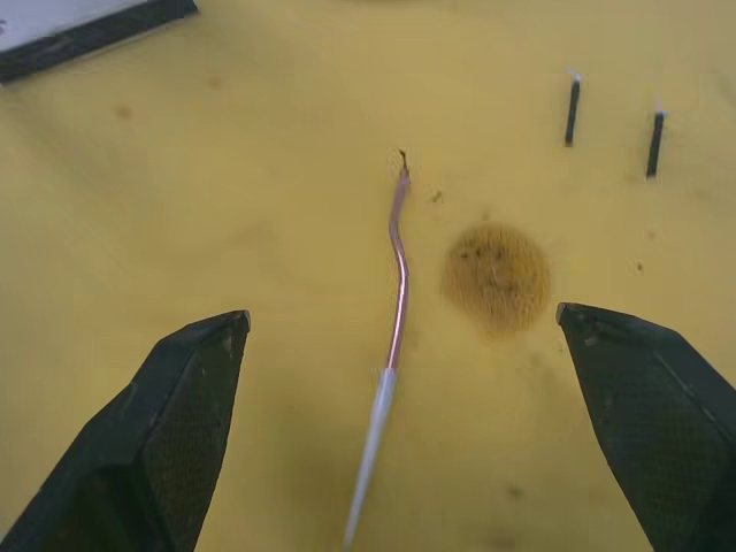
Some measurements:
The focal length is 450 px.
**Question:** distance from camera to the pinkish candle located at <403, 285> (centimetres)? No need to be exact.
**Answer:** Around 14 centimetres.

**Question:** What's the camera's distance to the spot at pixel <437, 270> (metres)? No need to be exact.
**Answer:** Maybe 0.14 metres.

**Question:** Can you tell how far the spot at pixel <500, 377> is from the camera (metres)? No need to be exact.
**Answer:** The camera is 0.13 metres from the spot at pixel <500, 377>.

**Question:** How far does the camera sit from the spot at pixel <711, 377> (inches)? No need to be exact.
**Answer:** 3 inches from the camera.

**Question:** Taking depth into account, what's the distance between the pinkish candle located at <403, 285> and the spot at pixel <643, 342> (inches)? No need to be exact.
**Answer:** Close to 3 inches.

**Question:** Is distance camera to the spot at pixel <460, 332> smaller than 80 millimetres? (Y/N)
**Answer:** N

